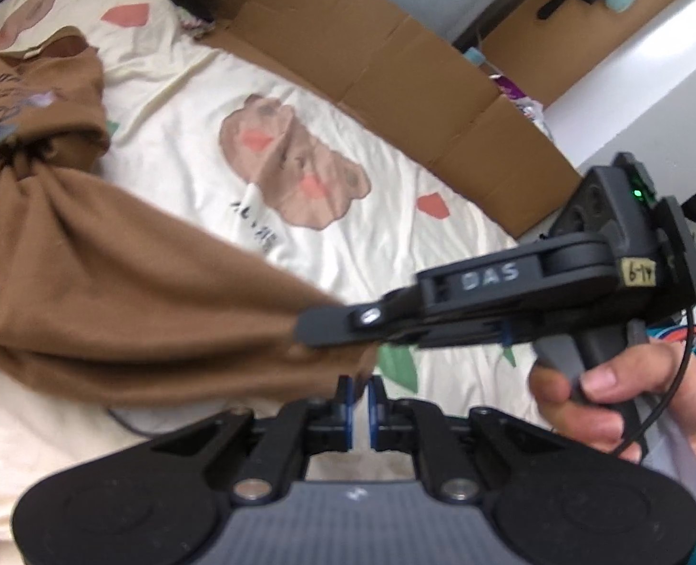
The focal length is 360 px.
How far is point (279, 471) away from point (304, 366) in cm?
12.1

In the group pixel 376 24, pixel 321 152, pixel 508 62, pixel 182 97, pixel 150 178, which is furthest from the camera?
pixel 508 62

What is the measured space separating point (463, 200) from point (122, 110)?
55.4 centimetres

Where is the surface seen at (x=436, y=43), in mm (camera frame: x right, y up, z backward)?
(148, 417, -487)

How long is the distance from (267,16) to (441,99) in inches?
14.89

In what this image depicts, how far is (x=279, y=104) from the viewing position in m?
0.437

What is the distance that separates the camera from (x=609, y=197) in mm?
114

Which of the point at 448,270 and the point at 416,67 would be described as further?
the point at 416,67

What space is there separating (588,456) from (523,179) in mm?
621

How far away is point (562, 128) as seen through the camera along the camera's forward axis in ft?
2.074

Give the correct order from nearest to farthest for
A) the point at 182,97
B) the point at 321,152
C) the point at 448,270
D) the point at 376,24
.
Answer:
the point at 448,270
the point at 182,97
the point at 321,152
the point at 376,24

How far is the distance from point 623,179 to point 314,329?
6.51 inches

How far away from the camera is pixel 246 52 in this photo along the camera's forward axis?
53.9 cm

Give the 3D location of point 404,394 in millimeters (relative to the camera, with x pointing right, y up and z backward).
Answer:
(52, -102, -304)

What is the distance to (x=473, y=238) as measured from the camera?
1.788 feet

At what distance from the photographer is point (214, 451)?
0.067 m

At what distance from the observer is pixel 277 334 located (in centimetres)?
18.0

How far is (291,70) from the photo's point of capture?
1.929ft

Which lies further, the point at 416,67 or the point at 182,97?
the point at 416,67

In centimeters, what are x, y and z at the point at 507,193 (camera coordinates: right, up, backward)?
(30.1, 17.3, -60.0)

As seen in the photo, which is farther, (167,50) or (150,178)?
(167,50)

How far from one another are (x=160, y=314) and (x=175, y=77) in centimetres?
34.2

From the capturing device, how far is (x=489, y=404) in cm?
36.1
